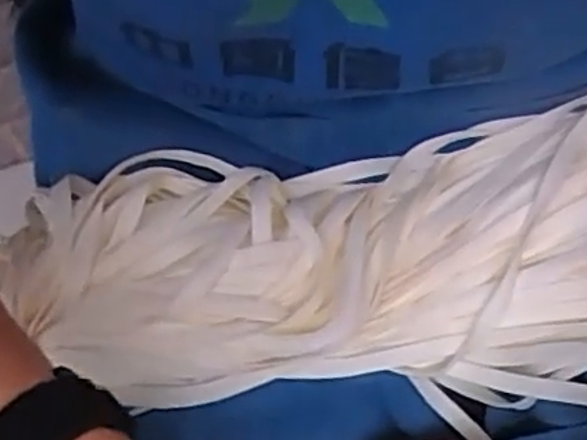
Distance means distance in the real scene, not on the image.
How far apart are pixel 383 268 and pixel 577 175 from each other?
9.2cm

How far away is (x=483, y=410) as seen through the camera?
1.252 ft

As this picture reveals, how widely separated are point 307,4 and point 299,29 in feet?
0.04

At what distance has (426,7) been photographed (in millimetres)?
303

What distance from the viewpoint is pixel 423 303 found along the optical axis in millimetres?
351

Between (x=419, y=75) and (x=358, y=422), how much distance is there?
0.17 metres

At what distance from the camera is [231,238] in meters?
0.35

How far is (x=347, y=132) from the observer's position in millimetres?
366

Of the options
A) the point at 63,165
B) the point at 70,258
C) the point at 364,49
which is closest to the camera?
the point at 364,49

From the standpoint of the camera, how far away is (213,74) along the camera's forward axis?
13.59 inches

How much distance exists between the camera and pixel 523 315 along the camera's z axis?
34.2cm

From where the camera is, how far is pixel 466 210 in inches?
14.20

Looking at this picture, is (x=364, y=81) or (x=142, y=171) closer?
(x=364, y=81)

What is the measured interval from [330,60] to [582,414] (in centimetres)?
17.1

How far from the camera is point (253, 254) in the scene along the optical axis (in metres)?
0.35

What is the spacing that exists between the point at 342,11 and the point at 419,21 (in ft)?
0.10

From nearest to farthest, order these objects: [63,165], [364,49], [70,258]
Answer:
1. [364,49]
2. [70,258]
3. [63,165]

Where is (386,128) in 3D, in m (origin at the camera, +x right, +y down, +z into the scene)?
(0.041, -0.040, 0.367)

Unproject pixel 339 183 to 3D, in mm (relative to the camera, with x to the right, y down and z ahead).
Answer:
(20, -16, 373)

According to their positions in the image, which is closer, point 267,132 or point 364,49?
point 364,49

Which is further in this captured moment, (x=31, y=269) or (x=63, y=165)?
(x=63, y=165)

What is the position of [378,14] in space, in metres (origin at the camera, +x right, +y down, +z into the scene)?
(0.031, -0.075, 0.309)

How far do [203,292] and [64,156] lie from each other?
11.7cm
